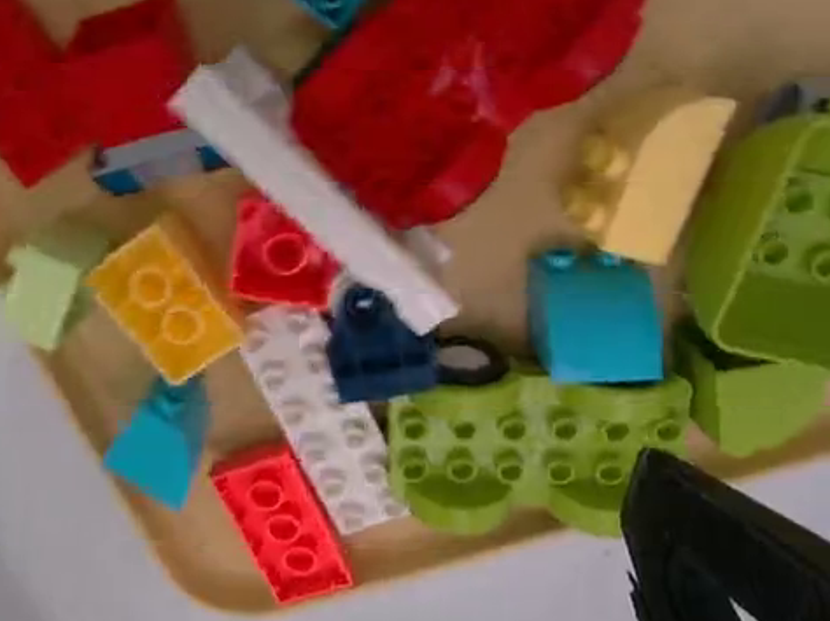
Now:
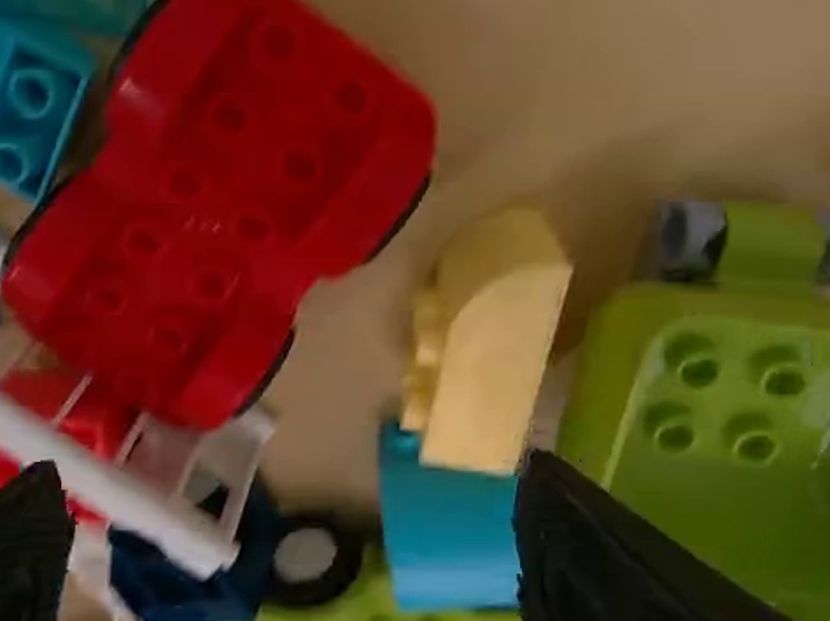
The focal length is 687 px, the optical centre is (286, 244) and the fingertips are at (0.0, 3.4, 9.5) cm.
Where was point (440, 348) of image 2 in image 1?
[628, 161]
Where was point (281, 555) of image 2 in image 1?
[446, 354]
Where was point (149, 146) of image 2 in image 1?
out of view
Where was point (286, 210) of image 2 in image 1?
[536, 48]
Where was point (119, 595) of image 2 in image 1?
[328, 368]
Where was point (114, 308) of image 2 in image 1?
[383, 118]
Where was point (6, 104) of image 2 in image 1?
out of view
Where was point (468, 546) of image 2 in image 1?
[616, 334]
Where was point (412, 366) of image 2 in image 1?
[577, 197]
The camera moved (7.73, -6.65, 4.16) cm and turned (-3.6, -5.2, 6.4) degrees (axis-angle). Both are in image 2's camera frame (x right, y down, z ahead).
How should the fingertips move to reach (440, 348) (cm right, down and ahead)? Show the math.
Match in image 1: (628, 161)
Lens distortion: small
Without the rotation = (628, 161) rotated by (3.6, 5.2, -6.4) degrees = (699, 68)
Parallax in y = 68 − 348 = -280 px
Pixels from centre = 68 − 244 = -176 px
Depth = (focal length × move down − pixels from centre × move ahead) ÷ parallax = (687 × (-6.65) − (-176) × 4.16) ÷ (-280) = (-4568.55 − (-732.16)) ÷ (-280) = -3836.39 ÷ (-280) = 13.7 cm
Right of the camera = (x − centre x) × depth ÷ focal length = (440 − 286) × 13.7 ÷ 687 = 3.1 cm
Down from the camera = (y − centre y) × depth ÷ focal length = (348 − 244) × 13.7 ÷ 687 = 2.1 cm
From the fingertips = (right, down, depth) − fingertips = (3.1, 2.1, 13.7) − (0.0, 3.4, 9.5) = (3.1, -1.3, 4.2) cm
Between the fingers? no
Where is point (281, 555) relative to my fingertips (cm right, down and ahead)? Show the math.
Match in image 1: (446, 354)
Lens distortion: small
Without the rotation = (446, 354) rotated by (3.6, 5.2, -6.4) degrees = (521, 290)
Parallax in y = 290 − 555 = -265 px
Pixels from centre = 290 − 244 = 46 px
Depth = (focal length × move down − pixels from centre × move ahead) ÷ parallax = (687 × (-6.65) − 46 × 4.16) ÷ (-265) = (-4568.55 − 191.36) ÷ (-265) = -4759.91 ÷ (-265) = 18.0 cm
Right of the camera = (x − centre x) × depth ÷ focal length = (281 − 286) × 18.0 ÷ 687 = -0.1 cm
Down from the camera = (y − centre y) × depth ÷ focal length = (555 − 244) × 18.0 ÷ 687 = 8.1 cm
From the fingertips = (right, down, depth) − fingertips = (-0.1, 8.1, 18.0) − (0.0, 3.4, 9.5) = (-0.1, 4.7, 8.5) cm
Between the fingers? no
